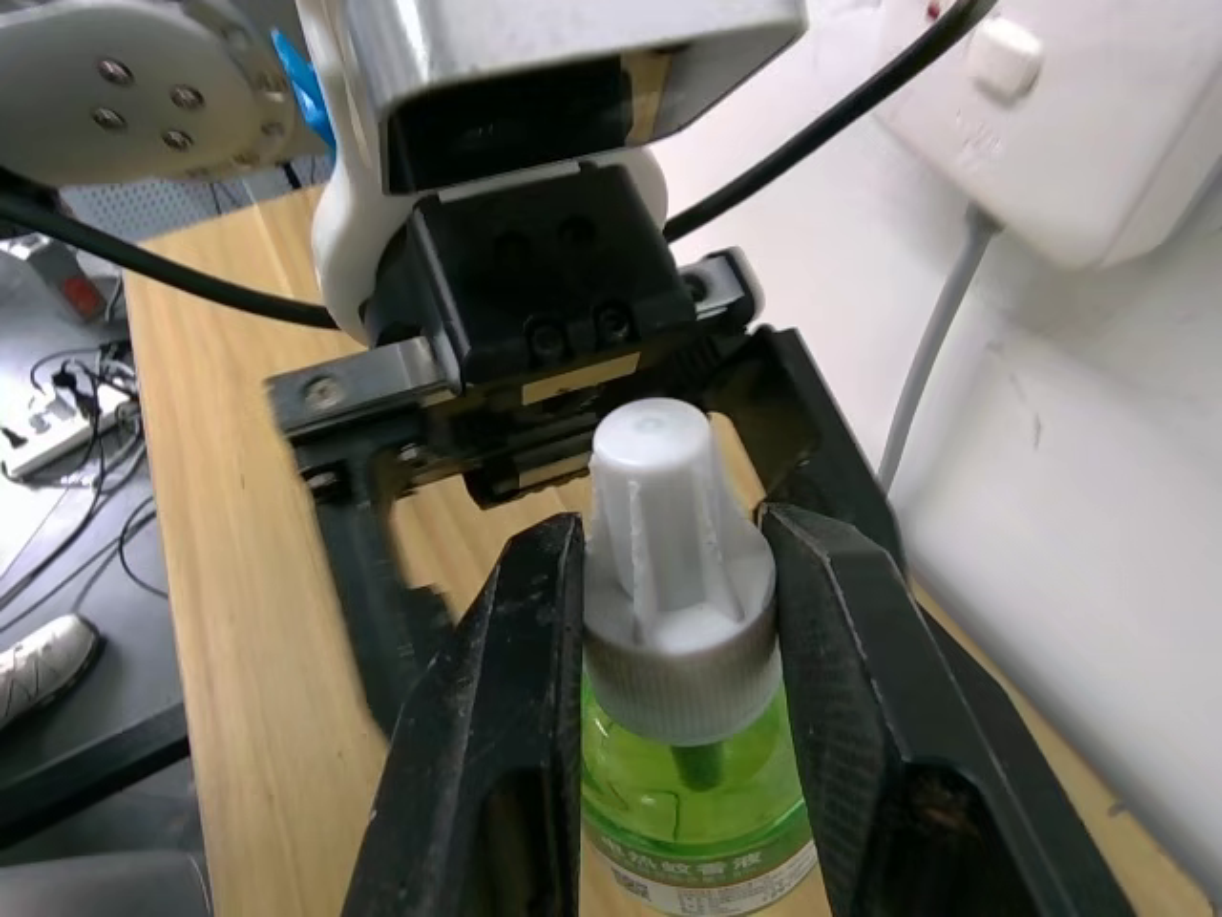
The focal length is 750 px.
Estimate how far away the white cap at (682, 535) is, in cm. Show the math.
True span ≈ 4.2 cm
Edges: (682, 402), (682, 744)
Span in the image = 744 - 402 = 342 px
Depth = focal length · true span / span in the image = 750 · 4.2 / 342 = 9.2 cm
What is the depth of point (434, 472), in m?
0.129
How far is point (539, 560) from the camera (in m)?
0.082
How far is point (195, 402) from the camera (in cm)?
44.8
